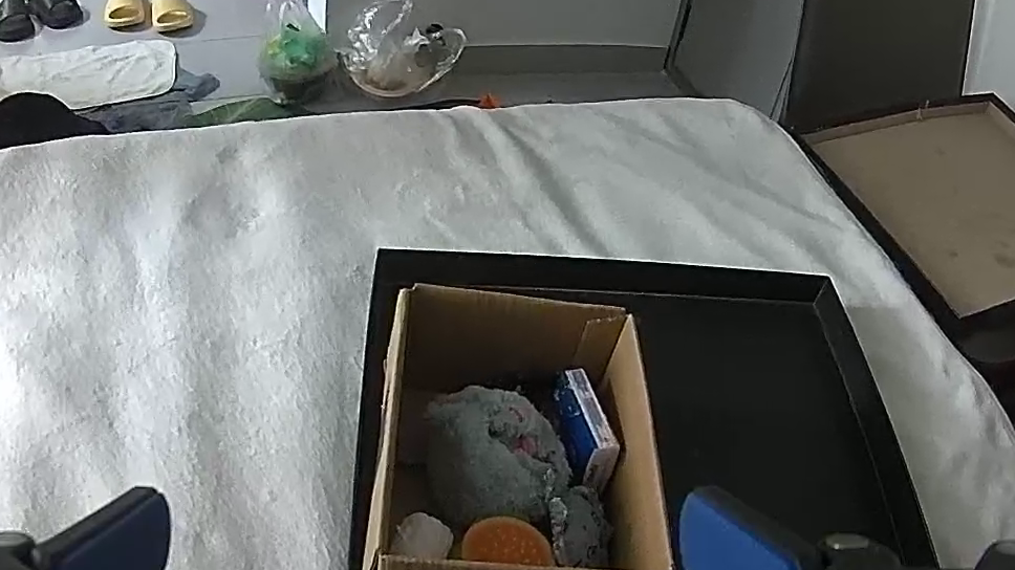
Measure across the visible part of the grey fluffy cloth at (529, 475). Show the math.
Physical size ≈ 10.3 cm
Opposite edges: (427, 446), (595, 495)
Size in the image = √((595 - 427)² + (495 - 446)²) = 175 px
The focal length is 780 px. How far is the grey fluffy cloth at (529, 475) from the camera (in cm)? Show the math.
Distance = focal length · physical size / size in the image = 780 · 10.3 / 175 = 45.9 cm
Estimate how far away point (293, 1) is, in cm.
180.5
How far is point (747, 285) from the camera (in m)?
0.614
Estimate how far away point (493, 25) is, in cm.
167.8
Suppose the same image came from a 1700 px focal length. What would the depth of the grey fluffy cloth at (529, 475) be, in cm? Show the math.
Distance = focal length · physical size / size in the image = 1700 · 10.3 / 175 = 100.1 cm
